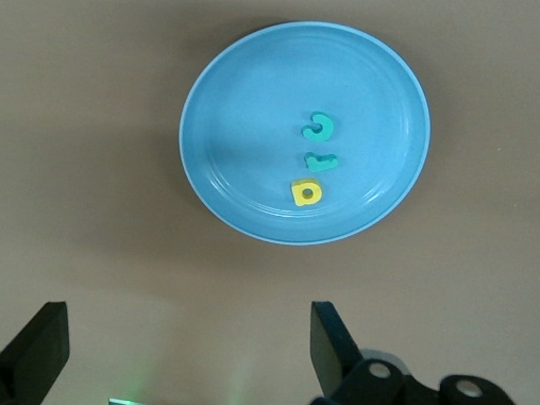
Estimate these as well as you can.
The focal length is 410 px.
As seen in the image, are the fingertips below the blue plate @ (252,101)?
Yes.
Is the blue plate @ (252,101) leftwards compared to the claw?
No
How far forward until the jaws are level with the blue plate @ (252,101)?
18.3cm.
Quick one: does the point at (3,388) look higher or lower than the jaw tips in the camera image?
Lower.
